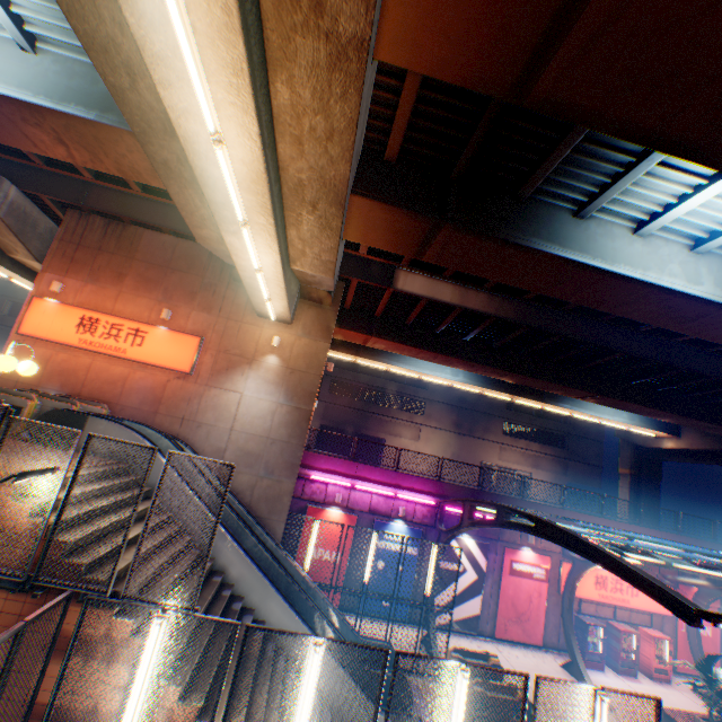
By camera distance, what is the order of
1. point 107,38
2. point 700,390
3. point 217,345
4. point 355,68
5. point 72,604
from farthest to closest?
1. point 700,390
2. point 217,345
3. point 72,604
4. point 107,38
5. point 355,68

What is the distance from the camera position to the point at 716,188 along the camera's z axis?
25.9 feet

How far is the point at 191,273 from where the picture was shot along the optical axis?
619 inches

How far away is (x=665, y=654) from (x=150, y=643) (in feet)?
83.1

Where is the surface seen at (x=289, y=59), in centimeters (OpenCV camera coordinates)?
(-101, -424, 508)

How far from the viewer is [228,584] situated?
963 centimetres

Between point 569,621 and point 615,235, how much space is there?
18289 millimetres

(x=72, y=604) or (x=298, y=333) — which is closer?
(x=72, y=604)

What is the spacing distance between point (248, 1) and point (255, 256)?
6141 millimetres

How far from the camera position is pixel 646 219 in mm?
9500

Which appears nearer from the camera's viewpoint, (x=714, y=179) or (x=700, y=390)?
(x=714, y=179)

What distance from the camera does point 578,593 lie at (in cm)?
1923

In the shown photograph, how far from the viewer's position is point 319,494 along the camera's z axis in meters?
18.7

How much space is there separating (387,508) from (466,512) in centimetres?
481

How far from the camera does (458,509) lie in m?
18.5

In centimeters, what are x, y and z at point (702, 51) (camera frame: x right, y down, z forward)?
(440, -399, 466)

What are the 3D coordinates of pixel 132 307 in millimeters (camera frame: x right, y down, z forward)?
(-9552, -2240, 15094)

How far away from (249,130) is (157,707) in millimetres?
9100

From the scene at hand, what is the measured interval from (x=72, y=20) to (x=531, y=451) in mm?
47012

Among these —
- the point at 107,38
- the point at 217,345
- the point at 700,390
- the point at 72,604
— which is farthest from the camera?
the point at 700,390

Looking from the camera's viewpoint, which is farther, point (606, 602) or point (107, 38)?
point (606, 602)

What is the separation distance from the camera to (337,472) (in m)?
19.0

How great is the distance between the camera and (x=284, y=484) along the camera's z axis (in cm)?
1458
